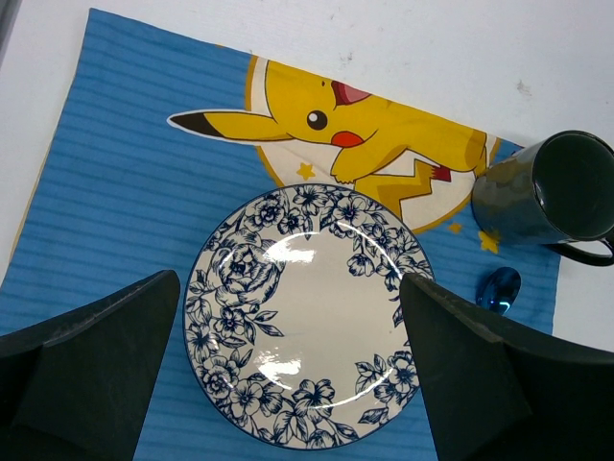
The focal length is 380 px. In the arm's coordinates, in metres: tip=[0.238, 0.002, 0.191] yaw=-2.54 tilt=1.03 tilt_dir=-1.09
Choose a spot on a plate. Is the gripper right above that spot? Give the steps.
Plate: at (307, 317)
Spot straight below the gripper: (256, 284)
Error right in the picture ≈ 0.044 m
Error up in the picture ≈ -0.028 m
Picture right, in the arm's axes = (cos(yaw), sin(yaw)) = (cos(-2.54), sin(-2.54)) = (-0.824, -0.566)
Picture up, in the arm's axes = (-sin(yaw), cos(yaw)) = (0.566, -0.824)
Move = error right × picture right + error up × picture up = 0.044 × (-0.824, -0.566) + (-0.028) × (0.566, -0.824) = (-0.052, -0.002) m
Target = tip + move = (0.238, 0.002) + (-0.052, -0.002) = (0.186, 0.000) m
Length of the move = √((-0.052)² + (-0.002)²) = 0.052 m
Lined up (within 0.02 m)? 0.052 ≥ 0.02, so no
